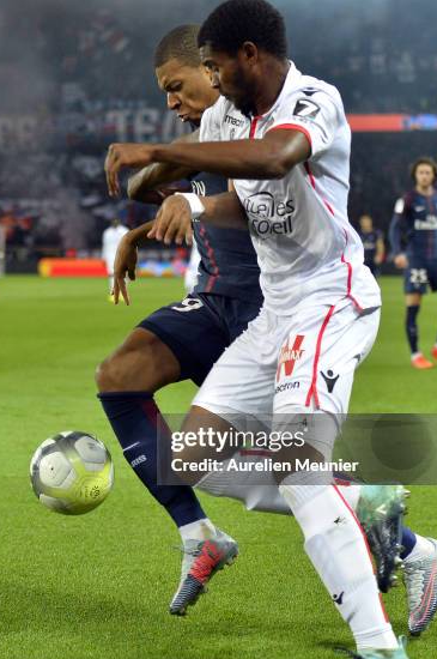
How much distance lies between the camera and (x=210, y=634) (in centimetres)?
381

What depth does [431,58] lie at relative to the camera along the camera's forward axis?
4411 cm

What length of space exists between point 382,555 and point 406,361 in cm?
931

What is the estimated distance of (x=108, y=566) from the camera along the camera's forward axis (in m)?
4.68

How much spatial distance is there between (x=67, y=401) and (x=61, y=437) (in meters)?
4.89

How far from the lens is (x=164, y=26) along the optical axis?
47213 millimetres

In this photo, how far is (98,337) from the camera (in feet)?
51.8

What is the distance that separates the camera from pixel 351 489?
12.0ft

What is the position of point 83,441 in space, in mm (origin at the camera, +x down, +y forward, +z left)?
(469, 4639, 567)

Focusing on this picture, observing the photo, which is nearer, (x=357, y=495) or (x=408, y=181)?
(x=357, y=495)

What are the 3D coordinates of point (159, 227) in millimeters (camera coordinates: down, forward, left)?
(-308, 3331, 177)

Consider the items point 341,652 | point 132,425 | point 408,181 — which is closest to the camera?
point 341,652

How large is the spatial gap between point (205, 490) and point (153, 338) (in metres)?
0.64

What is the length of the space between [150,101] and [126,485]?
4093 cm

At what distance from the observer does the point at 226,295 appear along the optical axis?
4469 mm

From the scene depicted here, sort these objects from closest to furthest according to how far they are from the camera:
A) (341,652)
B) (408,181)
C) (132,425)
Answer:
1. (341,652)
2. (132,425)
3. (408,181)

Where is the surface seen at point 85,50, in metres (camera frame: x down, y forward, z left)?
(-11.83, 47.01, 5.65)

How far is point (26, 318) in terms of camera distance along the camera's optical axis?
1967 cm

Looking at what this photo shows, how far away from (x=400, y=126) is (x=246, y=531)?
38.0m

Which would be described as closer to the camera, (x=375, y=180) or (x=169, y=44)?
(x=169, y=44)

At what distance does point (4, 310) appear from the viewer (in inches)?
859

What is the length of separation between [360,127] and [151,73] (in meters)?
9.98
